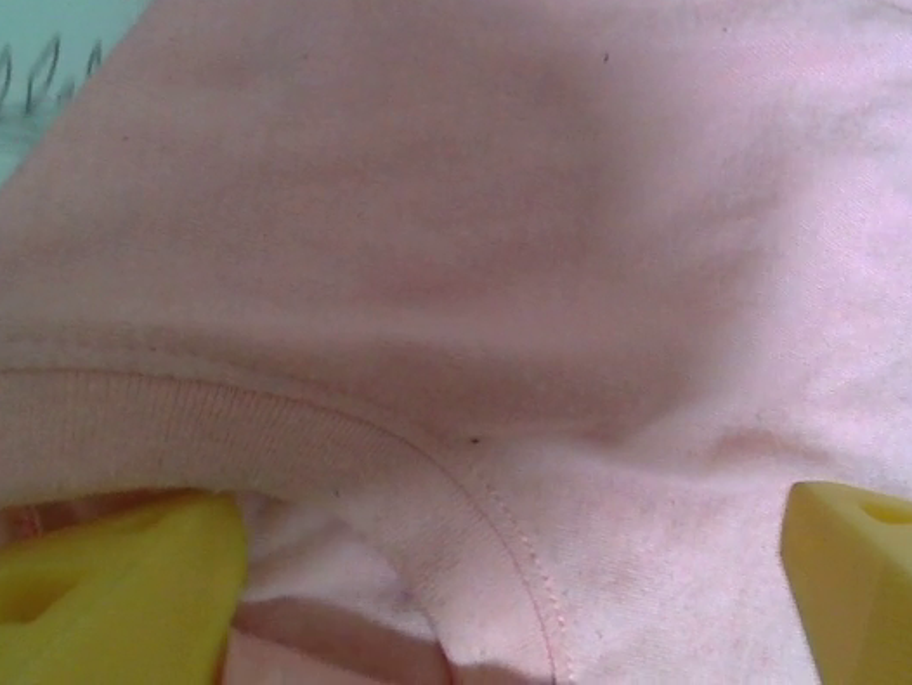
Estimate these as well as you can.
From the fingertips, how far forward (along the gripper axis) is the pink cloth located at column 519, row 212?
0.035 m

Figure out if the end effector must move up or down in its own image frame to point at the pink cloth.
Up

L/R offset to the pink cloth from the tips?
0.002 m to the right

